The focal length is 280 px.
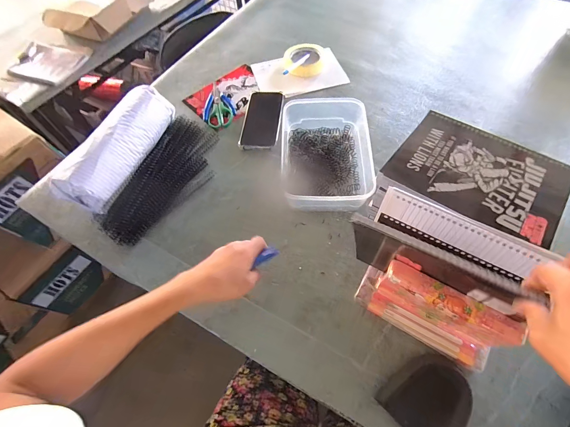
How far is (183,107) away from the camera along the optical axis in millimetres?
667

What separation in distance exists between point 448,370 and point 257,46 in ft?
2.867

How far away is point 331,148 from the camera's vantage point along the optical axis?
566 millimetres

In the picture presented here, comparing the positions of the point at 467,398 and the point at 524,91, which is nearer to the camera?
the point at 467,398

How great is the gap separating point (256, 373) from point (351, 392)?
0.241 m

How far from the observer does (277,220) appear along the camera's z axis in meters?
0.521

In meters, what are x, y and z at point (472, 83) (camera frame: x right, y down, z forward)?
(0.451, -0.312, 0.682)

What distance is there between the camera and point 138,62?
144.4 centimetres

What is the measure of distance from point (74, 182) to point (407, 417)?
0.608 metres

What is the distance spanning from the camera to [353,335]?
0.404 meters

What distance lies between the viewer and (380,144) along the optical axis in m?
0.585

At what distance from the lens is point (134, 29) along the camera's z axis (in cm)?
117.4

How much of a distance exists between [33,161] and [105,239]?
650mm

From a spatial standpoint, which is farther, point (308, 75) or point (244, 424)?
point (308, 75)

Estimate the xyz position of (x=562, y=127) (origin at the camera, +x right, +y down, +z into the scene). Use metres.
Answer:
(0.587, -0.182, 0.592)

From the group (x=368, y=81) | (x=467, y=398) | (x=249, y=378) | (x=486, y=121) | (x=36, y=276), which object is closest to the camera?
(x=467, y=398)

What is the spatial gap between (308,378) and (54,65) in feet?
4.564

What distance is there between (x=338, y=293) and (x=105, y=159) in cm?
45.8

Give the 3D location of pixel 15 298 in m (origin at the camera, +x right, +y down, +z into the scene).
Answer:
(-0.969, 0.307, 1.018)

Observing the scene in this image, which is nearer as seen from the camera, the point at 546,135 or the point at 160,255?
the point at 160,255

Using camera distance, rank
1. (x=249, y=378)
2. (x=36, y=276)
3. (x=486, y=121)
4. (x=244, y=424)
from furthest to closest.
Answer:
(x=36, y=276) > (x=486, y=121) > (x=249, y=378) > (x=244, y=424)

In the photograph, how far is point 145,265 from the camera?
48.2 centimetres

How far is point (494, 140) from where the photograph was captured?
384 mm
